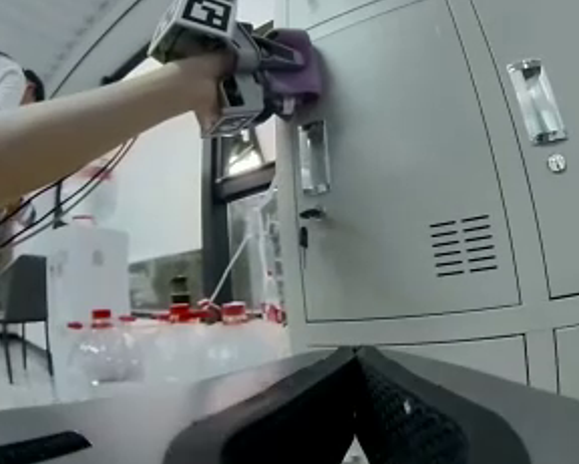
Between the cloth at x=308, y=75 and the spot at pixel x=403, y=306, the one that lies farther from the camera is the cloth at x=308, y=75.
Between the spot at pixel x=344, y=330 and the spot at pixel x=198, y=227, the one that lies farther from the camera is the spot at pixel x=198, y=227.
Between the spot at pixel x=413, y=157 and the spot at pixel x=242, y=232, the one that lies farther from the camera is the spot at pixel x=242, y=232.
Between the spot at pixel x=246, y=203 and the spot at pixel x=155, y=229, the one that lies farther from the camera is the spot at pixel x=155, y=229.
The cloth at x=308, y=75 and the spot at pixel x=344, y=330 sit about 353 millimetres from each other.
